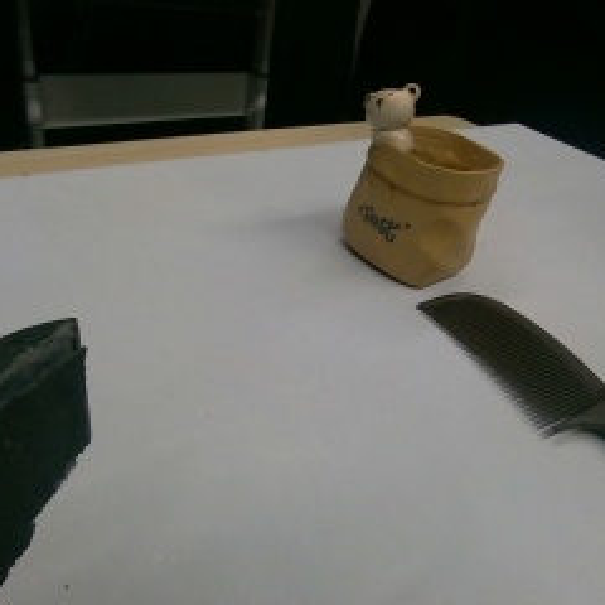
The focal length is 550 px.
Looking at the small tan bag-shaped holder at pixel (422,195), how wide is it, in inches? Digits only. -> 2.9
